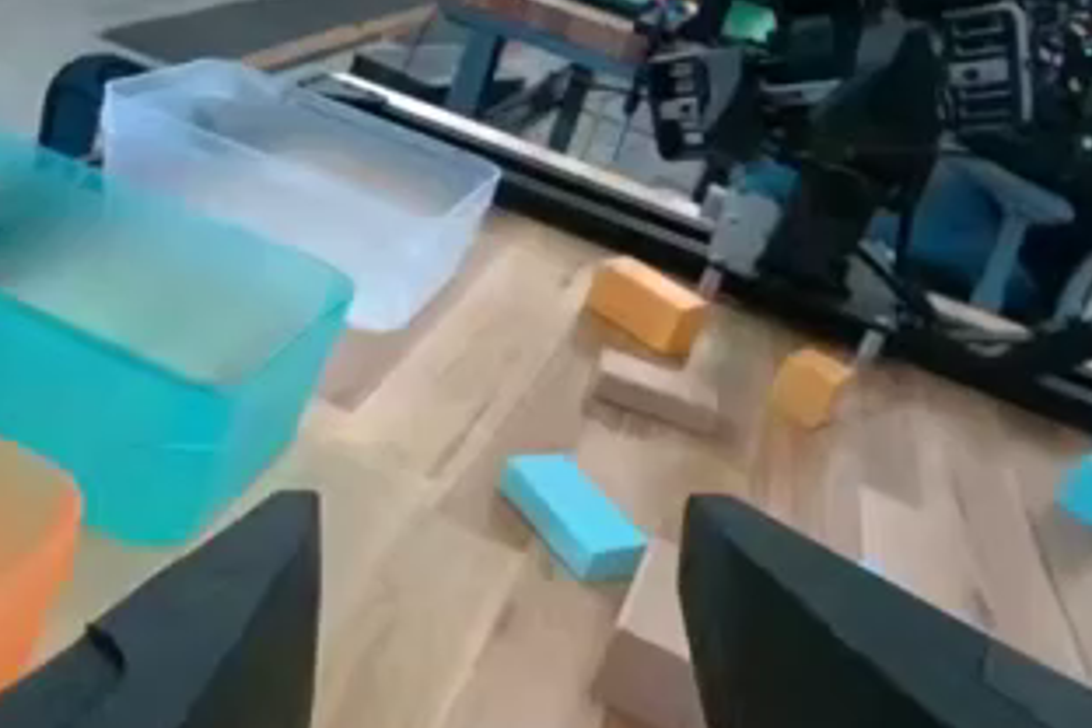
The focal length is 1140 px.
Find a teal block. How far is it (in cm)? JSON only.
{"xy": [575, 519], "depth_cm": 42.8}
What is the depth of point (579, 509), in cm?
43.3
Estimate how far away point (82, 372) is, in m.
0.34
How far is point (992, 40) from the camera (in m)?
0.55
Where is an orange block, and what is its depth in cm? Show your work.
Location: (638, 295)
Edges: (597, 279), (699, 335)
Span in the image = sqrt((699 - 597)^2 + (335 - 279)^2) = 116 px
Real span ≈ 6.5 cm
Depth = focal length * real span / span in the image = 1140 * 6.5 / 116 = 63.9 cm
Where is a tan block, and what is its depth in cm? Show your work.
Location: (656, 390)
Edges: (600, 370), (718, 411)
Span in the image = sqrt((718 - 600)^2 + (411 - 370)^2) = 125 px
Real span ≈ 6.2 cm
Depth = focal length * real span / span in the image = 1140 * 6.2 / 125 = 56.5 cm
